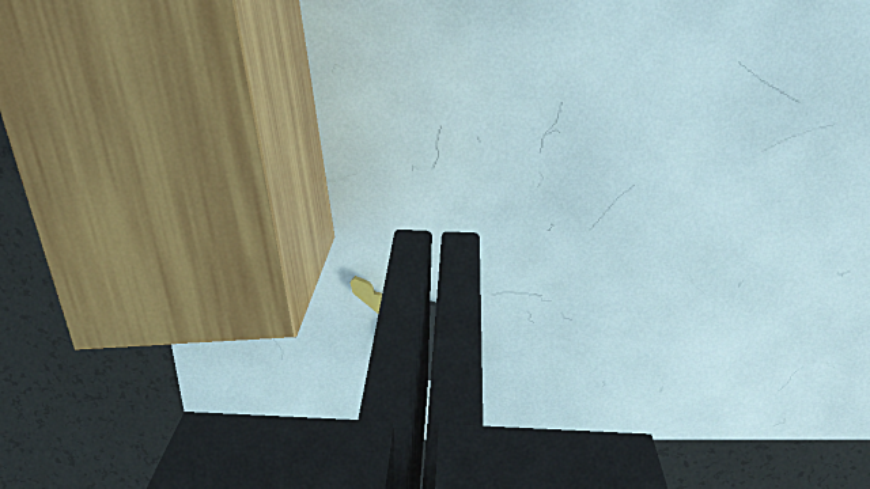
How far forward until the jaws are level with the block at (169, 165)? Estimated 8.1 cm.
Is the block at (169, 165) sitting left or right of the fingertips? Looks like left.
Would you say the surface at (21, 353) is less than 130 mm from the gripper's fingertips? No
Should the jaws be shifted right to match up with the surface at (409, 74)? No
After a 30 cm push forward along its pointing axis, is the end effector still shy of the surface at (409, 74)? No
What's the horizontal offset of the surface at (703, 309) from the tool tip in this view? 8.0 cm to the right or so.
